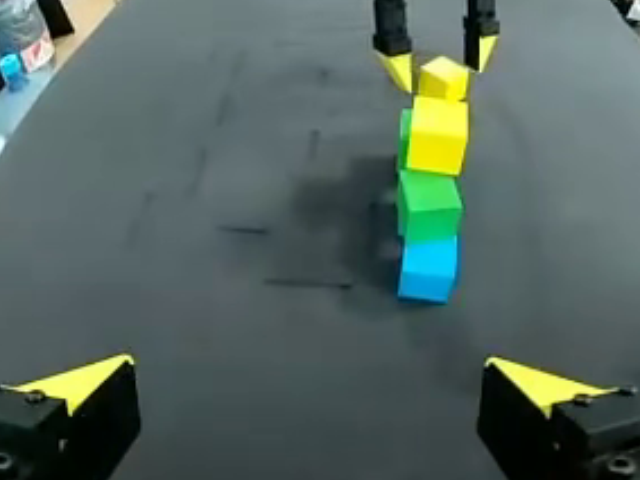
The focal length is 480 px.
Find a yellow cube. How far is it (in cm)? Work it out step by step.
Position in the image: (437, 123)
Endpoints: (433, 170), (443, 100)
Size in the image = sqrt((443 - 433)**2 + (170 - 100)**2) = 71 px
Real size ~ 3.9 cm
Distance from the camera = focal length * real size / size in the image = 480 * 3.9 / 71 = 26.4 cm
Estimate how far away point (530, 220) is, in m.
0.307
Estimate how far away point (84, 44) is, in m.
0.516
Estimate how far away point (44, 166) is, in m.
0.372
